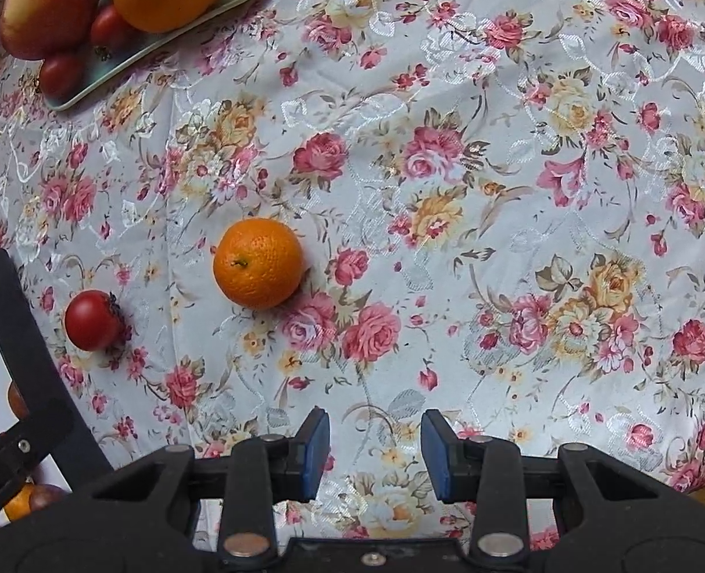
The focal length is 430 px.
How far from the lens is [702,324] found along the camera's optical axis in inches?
6.54

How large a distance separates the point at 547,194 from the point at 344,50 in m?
0.12

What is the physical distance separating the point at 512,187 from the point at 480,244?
31 millimetres

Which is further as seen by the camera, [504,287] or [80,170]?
[80,170]

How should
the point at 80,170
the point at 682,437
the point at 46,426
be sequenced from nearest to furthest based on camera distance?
1. the point at 46,426
2. the point at 682,437
3. the point at 80,170

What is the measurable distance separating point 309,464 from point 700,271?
8.04 inches

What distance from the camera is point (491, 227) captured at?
0.19 meters

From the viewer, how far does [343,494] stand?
0.632ft

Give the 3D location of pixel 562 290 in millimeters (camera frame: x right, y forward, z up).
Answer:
(95, 180, -1)

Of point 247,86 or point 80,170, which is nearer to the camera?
point 247,86

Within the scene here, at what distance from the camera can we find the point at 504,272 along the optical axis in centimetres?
18.5

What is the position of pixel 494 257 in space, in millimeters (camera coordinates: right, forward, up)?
(63, 186, 13)

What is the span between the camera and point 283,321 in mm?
202

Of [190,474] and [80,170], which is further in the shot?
[80,170]

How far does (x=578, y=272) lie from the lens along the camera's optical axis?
17.9 cm

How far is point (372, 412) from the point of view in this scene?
0.20 metres

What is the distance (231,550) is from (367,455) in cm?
15.3

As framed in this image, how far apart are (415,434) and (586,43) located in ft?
0.71

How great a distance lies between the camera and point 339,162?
0.644 feet

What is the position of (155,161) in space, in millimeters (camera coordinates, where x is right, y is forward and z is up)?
(-110, 217, 70)

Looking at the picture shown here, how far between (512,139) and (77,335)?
0.794ft

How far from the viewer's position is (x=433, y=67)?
19.0cm

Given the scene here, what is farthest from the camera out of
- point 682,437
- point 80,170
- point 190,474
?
point 80,170
